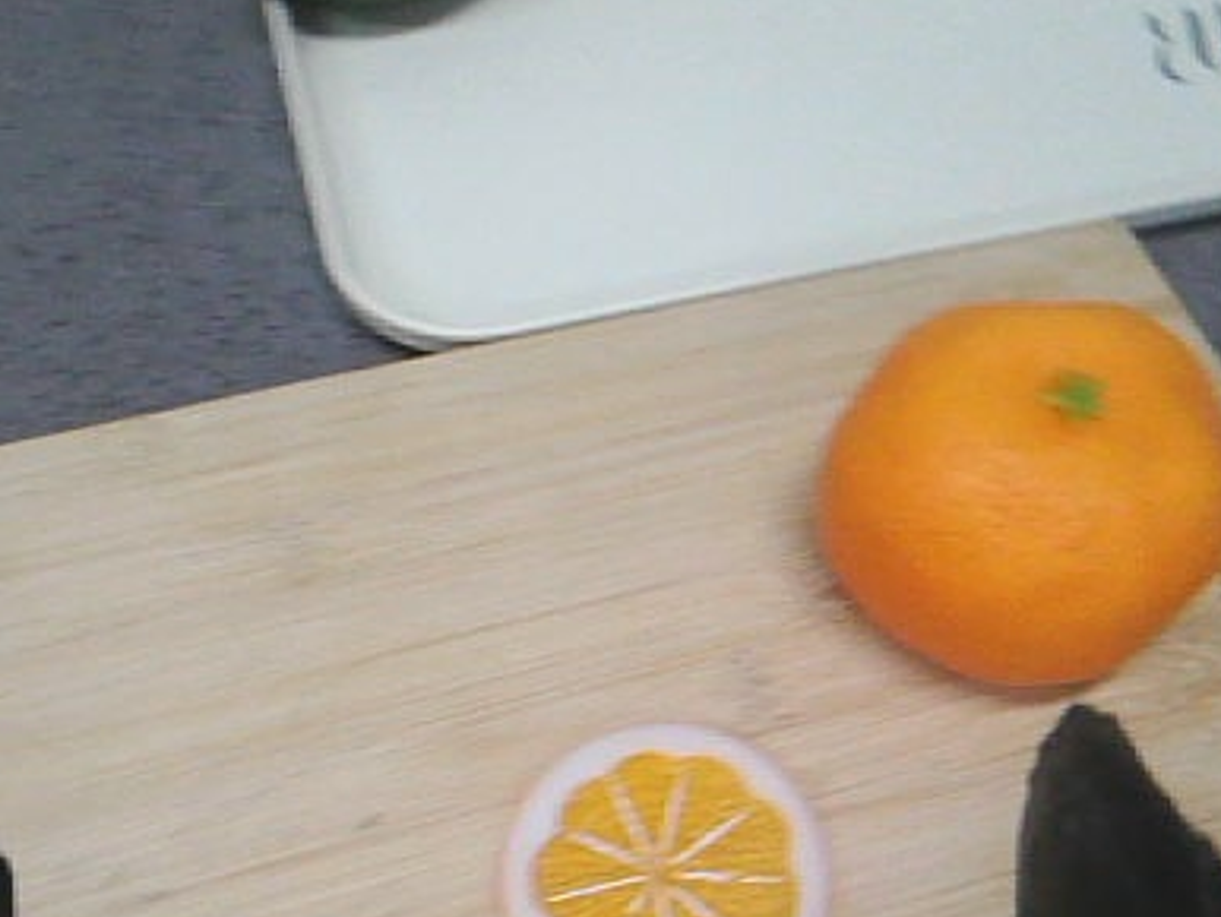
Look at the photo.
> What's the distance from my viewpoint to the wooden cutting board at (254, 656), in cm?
Looks like 29.9 centimetres.
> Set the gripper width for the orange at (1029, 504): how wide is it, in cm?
Something like 6.8 centimetres.
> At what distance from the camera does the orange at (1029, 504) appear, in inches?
The camera is 10.5 inches from the orange at (1029, 504).
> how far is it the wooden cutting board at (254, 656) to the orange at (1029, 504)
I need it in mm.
Somewhere around 146 millimetres.
